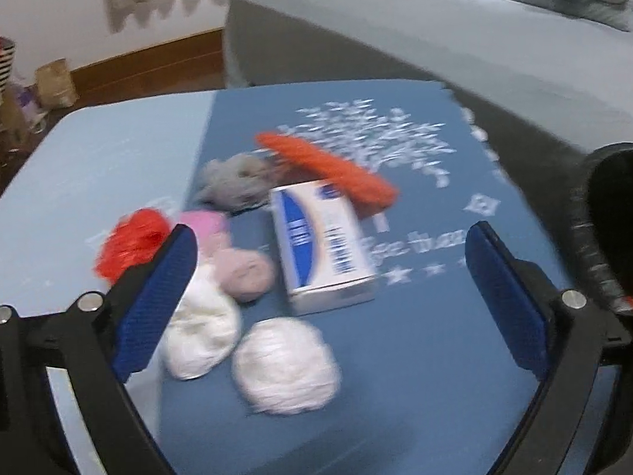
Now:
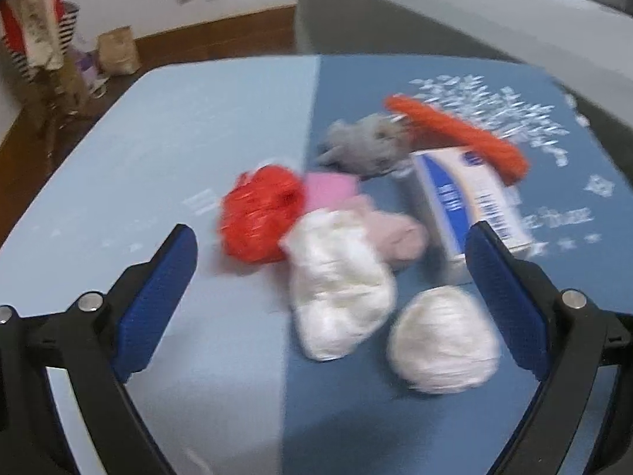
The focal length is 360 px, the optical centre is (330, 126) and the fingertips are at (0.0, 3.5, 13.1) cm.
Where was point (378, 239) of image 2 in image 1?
[225, 274]
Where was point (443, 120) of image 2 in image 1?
[308, 154]
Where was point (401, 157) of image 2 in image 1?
[269, 191]
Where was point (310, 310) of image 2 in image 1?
[169, 336]
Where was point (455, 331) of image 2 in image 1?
[278, 359]
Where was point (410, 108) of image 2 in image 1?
[277, 144]
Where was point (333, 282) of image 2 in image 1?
[181, 313]
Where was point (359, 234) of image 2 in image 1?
[208, 270]
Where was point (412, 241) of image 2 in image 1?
[257, 274]
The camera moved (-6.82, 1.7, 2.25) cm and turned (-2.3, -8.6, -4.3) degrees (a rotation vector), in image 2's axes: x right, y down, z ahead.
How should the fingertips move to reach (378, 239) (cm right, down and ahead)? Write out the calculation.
Same point in image 1: (225, 274)
Lens distortion: too large to triangulate
Depth ≈ 19.4 cm
Right of the camera ≈ 2.7 cm
Down from the camera ≈ 6.4 cm
Offset = (right, down, depth) − fingertips = (2.7, 6.4, 19.4) − (0.0, 3.5, 13.1) = (2.7, 2.9, 6.3) cm
Between the fingers? no
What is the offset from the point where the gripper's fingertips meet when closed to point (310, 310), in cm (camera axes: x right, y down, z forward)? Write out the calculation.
Same point in image 1: (169, 336)
Lens distortion: too large to triangulate
Depth ≈ 16.8 cm
Right of the camera ≈ -1.1 cm
Down from the camera ≈ 9.5 cm
Offset = (right, down, depth) − fingertips = (-1.1, 9.5, 16.8) − (0.0, 3.5, 13.1) = (-1.1, 6.0, 3.7) cm
Between the fingers? no
